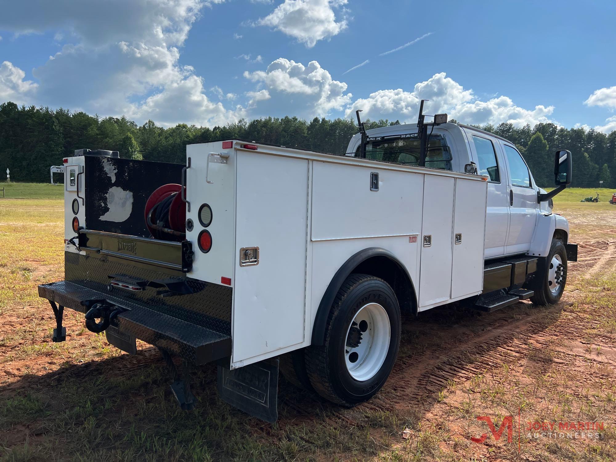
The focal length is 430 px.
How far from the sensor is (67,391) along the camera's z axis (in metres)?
3.59

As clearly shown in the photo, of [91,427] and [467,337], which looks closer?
[91,427]

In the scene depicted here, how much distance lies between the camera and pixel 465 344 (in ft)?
16.5

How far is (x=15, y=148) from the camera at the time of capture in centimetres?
6800

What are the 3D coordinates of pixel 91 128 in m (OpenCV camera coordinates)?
(-37.52, -17.84, 75.25)

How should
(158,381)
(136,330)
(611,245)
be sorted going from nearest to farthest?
(136,330)
(158,381)
(611,245)

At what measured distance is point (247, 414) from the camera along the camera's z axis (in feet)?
10.6

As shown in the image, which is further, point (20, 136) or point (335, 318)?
point (20, 136)

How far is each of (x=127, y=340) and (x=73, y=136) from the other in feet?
275

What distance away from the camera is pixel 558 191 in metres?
6.31

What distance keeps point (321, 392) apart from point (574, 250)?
6122mm

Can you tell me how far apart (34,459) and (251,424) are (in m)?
1.36

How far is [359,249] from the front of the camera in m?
3.29

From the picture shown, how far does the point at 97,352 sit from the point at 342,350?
277 cm

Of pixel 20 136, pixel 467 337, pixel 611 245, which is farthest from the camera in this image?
pixel 20 136

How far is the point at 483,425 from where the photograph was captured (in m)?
3.24

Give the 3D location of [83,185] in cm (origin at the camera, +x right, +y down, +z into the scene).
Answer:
(-200, -40, 387)

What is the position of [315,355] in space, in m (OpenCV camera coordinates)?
(0.05, 0.87, 3.04)

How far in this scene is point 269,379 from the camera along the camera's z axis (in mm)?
2701

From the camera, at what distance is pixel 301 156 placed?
2.79m

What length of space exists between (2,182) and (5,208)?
133ft

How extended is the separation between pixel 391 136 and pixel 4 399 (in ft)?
15.9

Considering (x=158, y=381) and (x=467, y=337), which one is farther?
(x=467, y=337)
